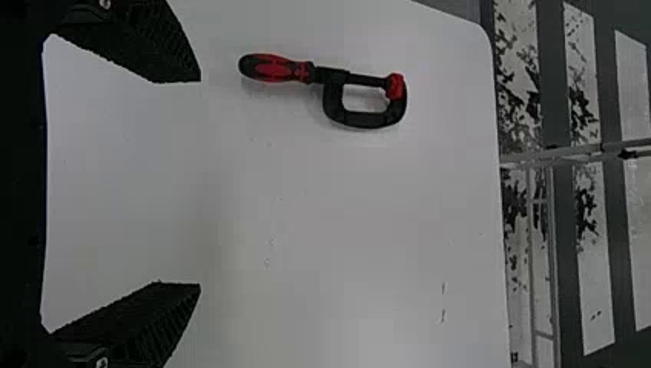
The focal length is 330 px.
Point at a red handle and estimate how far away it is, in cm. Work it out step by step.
Location: (263, 66)
Endpoints: (240, 67), (315, 70)
Span in pixels = √((315 − 240)² + (70 − 67)²) = 75 px
Physical span ≈ 7.5 cm
Depth = focal length × physical span / span in pixels = 330 × 7.5 / 75 = 33.0 cm
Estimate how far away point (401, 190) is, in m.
0.423
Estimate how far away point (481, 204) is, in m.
0.495
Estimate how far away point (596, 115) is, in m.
2.275
